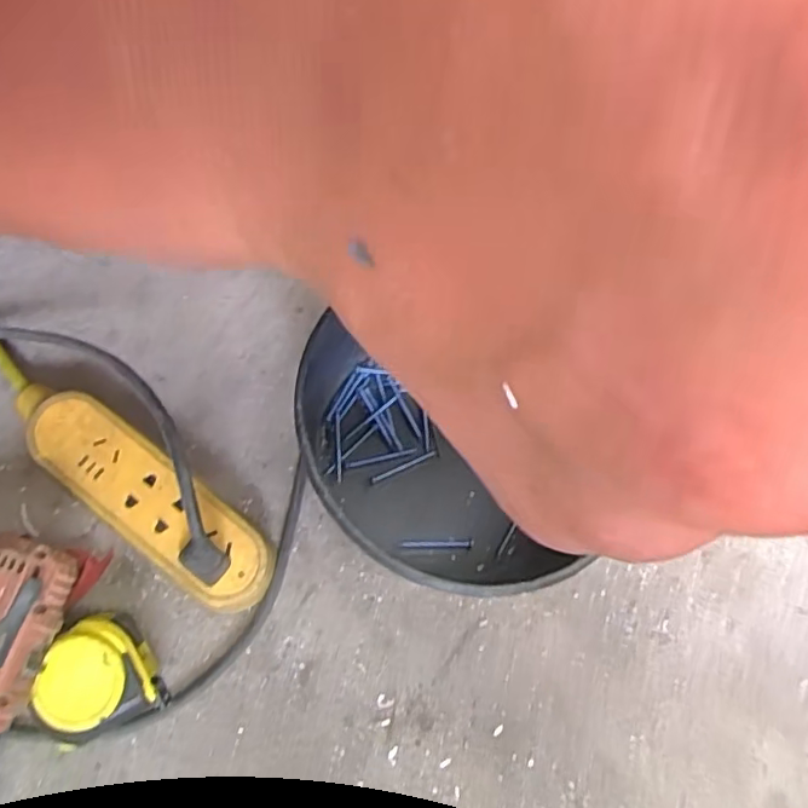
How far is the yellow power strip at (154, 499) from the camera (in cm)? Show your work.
Endpoints: (21, 394), (263, 595)
True size ≈ 19.1 cm
Apparent size = √((263 − 21)² + (595 − 394)²) = 315 px
Focal length ≈ 700 px
Distance from the camera = focal length × true size ÷ apparent size = 700 × 19.1 ÷ 315 = 42.4 cm
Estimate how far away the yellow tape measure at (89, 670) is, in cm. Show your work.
Endpoints: (29, 709), (153, 651)
True size ≈ 7.5 cm
Apparent size = √((153 − 29)² + (709 − 651)²) = 137 px
Distance from the camera = focal length × true size ÷ apparent size = 700 × 7.5 ÷ 137 = 38.3 cm
